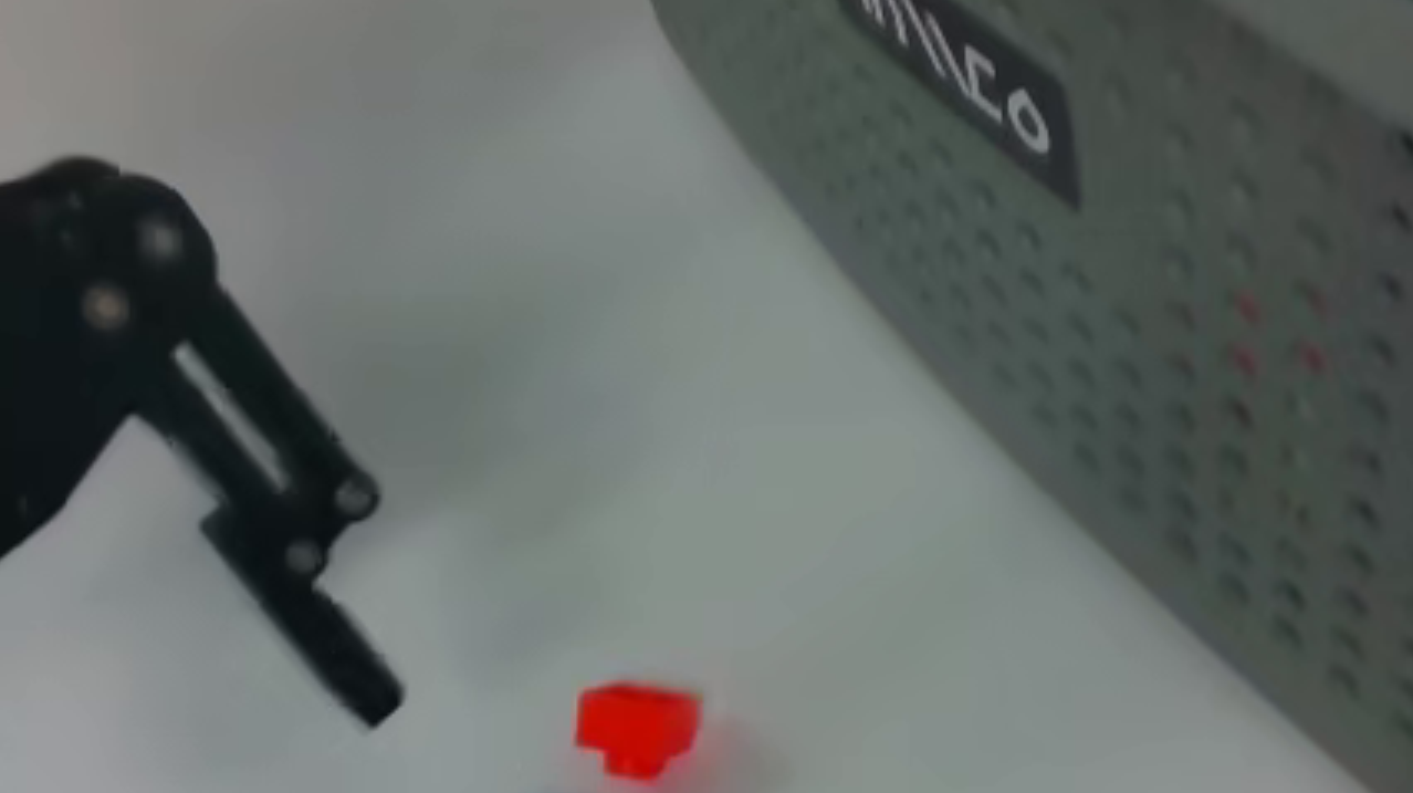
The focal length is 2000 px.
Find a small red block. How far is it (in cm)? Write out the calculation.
Position in the image: (628, 721)
Endpoints: (578, 731), (698, 731)
Apparent size = 698 - 578 = 120 px
True size ≈ 2.0 cm
Depth = focal length · true size / apparent size = 2000 · 2.0 / 120 = 33.3 cm
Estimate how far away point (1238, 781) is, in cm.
30.7
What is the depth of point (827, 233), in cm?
35.5
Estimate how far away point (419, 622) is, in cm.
36.6
